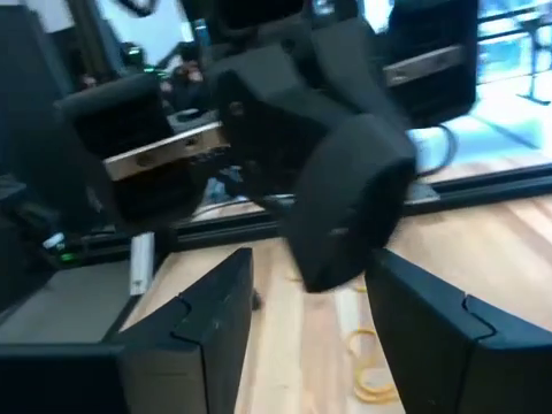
Determine the distance from point (109,245) to point (0,145). [centimeters] Reply in plain English. -> My estimate is 23.6 centimeters.
Figure out the depth difference between point (473,163) and the closer point (293,320)
[centimeters] Reply in plain English. -> That's about 26.2 centimeters.
please estimate depth for point (315,102)
[centimeters] Reply in plain English. -> Maybe 12.4 centimeters.
Compare the depth of point (416,78) and point (107,135). Which is farther? Reply in plain English. -> Point (416,78) sits farther back.
